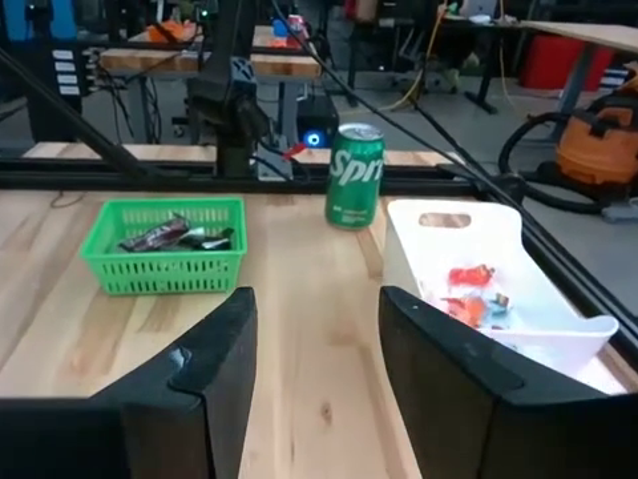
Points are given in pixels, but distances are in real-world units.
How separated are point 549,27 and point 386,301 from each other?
365.4 centimetres

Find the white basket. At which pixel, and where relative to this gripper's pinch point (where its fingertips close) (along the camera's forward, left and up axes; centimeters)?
[489,288], offset (35.0, -17.2, -3.2)

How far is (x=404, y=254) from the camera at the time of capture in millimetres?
380

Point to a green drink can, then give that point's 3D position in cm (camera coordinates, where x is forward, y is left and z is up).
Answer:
(355, 173), at (50.9, -4.1, 7.7)

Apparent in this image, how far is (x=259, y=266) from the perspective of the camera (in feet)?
1.558

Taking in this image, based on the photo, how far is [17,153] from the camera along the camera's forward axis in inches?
25.86

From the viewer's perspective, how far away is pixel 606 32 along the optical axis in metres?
2.750

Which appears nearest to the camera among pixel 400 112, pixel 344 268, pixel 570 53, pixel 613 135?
pixel 344 268

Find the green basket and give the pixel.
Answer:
(169, 245)

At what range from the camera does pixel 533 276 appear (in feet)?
1.370

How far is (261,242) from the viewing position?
20.36 inches

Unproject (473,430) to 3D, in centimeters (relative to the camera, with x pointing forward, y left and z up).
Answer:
(6.8, -2.3, -2.9)

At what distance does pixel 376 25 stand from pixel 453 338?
4110 millimetres

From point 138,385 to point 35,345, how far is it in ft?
1.220

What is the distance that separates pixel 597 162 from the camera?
2597 mm

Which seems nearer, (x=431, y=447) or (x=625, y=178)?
(x=431, y=447)

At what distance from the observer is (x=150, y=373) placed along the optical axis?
0.062m

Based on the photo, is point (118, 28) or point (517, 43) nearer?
point (118, 28)

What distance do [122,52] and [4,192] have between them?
43.42 inches

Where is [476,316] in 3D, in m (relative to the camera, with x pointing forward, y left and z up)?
(0.424, -0.149, -0.073)
